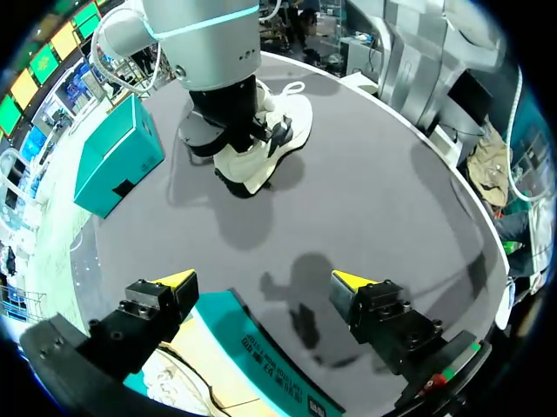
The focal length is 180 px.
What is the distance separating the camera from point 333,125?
16.36 inches

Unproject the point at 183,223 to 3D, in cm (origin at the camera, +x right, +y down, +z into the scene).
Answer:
(-19.3, 3.4, 36.3)

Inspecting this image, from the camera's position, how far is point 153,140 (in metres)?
0.429

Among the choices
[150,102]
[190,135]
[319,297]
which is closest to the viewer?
[190,135]

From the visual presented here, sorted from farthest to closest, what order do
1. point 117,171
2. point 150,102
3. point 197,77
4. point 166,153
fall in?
point 150,102 → point 166,153 → point 117,171 → point 197,77

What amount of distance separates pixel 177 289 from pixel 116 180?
49.2 cm

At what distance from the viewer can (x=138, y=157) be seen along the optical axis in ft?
1.254

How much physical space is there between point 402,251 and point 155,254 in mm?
515

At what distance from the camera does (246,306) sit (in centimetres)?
28.6

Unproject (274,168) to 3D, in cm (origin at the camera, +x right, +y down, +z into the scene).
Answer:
(0.4, -8.4, 38.0)

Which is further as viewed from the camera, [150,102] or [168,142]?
[150,102]

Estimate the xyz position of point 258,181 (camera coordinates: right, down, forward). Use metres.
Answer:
(-0.029, -0.053, 0.360)

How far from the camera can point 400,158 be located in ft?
1.171

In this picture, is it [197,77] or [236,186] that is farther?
[236,186]

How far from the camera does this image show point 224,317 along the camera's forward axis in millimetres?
206

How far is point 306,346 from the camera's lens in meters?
0.245

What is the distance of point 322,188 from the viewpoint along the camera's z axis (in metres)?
0.353

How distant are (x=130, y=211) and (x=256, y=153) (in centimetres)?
39.2

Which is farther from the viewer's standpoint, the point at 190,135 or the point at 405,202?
the point at 405,202

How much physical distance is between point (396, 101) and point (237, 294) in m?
0.915

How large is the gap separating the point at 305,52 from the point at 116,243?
286.5 cm

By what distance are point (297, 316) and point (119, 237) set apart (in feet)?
1.593

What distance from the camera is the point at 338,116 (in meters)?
0.428
